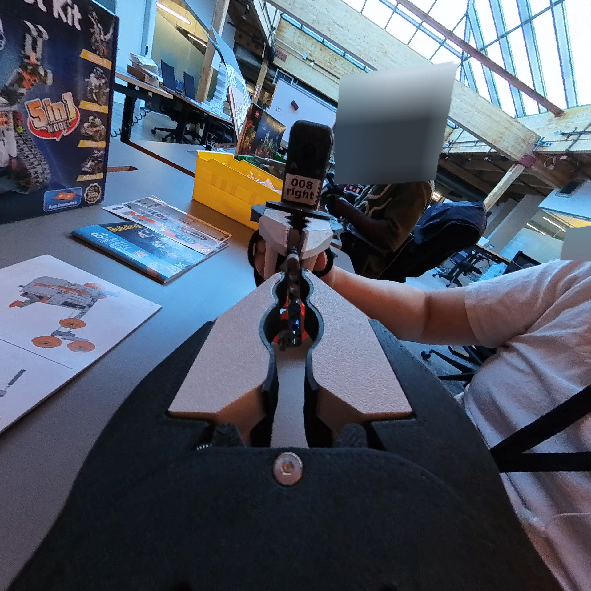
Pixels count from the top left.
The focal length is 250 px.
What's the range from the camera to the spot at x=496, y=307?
About 0.358 m from the camera.
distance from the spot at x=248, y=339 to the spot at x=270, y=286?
It comes to 0.035 m.
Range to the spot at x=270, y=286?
About 0.116 m from the camera.
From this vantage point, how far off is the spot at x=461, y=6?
Maybe 4.798 m.
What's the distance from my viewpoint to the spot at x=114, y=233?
Maybe 0.330 m.
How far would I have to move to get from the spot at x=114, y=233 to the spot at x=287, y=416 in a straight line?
Roughly 0.321 m.
